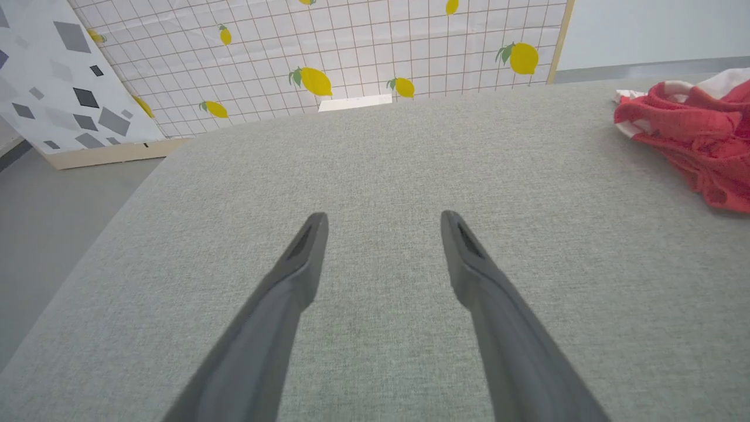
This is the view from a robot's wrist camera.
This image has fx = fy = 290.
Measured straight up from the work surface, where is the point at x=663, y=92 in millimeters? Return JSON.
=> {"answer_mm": 36}
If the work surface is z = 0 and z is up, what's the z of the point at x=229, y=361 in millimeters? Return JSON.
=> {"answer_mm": 114}
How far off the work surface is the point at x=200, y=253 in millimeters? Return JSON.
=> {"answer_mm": 0}
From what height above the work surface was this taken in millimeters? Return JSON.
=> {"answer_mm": 171}
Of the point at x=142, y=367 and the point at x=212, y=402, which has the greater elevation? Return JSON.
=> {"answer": "point at x=212, y=402"}
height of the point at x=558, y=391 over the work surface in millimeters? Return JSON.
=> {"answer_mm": 106}
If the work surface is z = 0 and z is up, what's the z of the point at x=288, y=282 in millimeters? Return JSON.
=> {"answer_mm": 105}
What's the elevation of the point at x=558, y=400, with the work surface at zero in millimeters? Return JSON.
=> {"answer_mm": 106}
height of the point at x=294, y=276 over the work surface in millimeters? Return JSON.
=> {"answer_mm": 104}
